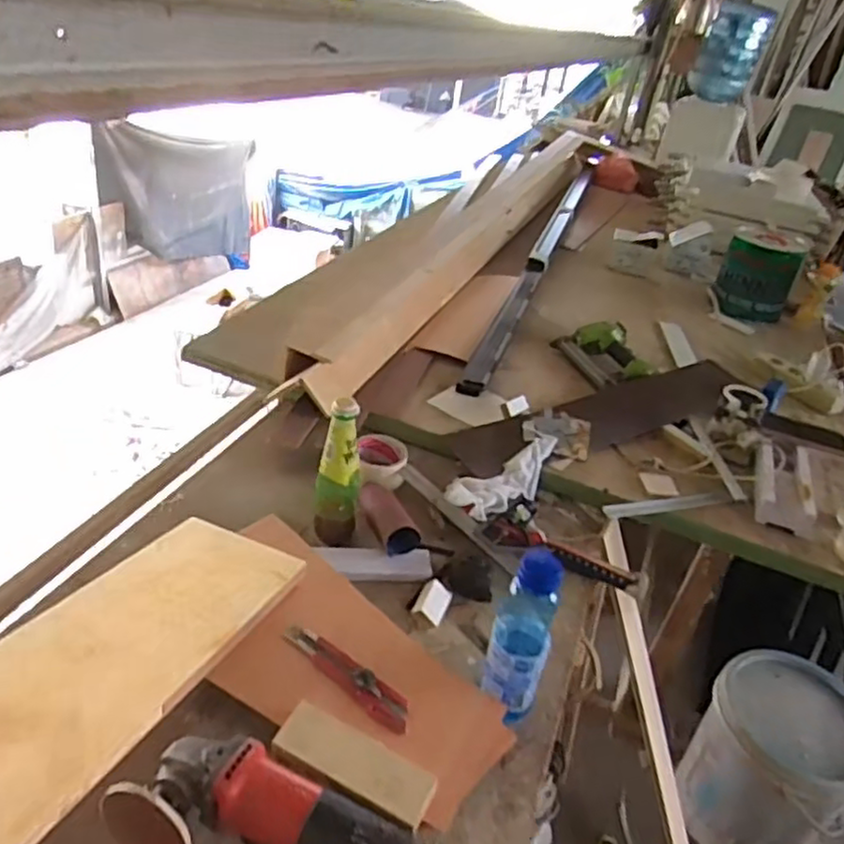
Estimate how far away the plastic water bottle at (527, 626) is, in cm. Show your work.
Opposite edges: (542, 549), (505, 724)
Actual size parallel to the image plane: about 18.2 cm
Apparent size = sqrt((542 - 505)^2 + (724 - 549)^2) = 179 px
Focal length: about 690 px
Distance = focal length * actual size / apparent size = 690 * 18.2 / 179 = 70.2 cm
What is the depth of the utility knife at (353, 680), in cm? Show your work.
Opposite edges: (288, 630), (406, 726)
Actual size parallel to the image plane: about 15.9 cm
Apparent size = sqrt((406 - 288)^2 + (726 - 630)^2) = 152 px
Distance = focal length * actual size / apparent size = 690 * 15.9 / 152 = 72.2 cm
